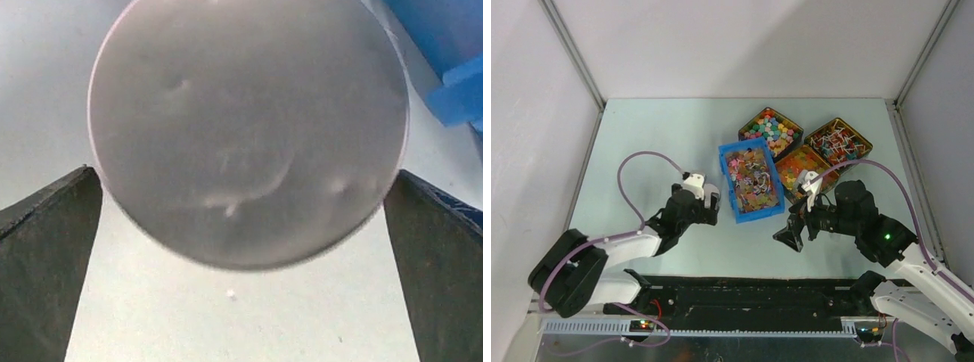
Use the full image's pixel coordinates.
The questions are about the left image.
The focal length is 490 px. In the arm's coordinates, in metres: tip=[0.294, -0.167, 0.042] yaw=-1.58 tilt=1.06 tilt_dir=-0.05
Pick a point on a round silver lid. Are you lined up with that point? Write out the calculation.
Round silver lid: at (250, 99)
Spot straight below the gripper: (238, 181)
Gap right in the image: about 0.001 m
Gap up in the image: about 0.018 m
Image right, in the arm's axes = (cos(yaw), sin(yaw)) = (cos(-1.58), sin(-1.58)) = (-0.009, -1.000)
Image up, in the arm's axes = (-sin(yaw), cos(yaw)) = (1.000, -0.009)
Move = gap right * image right + gap up * image up = 0.001 * (-0.009, -1.000) + 0.018 * (1.000, -0.009) = (0.018, -0.001) m
New position = tip + move = (0.294, -0.167) + (0.018, -0.001) = (0.312, -0.168) m
Length of the move = sqrt(0.018^2 + (-0.001)^2) = 0.018 m
Lined up (within 0.02 m)? 0.018 < 0.02, so yes
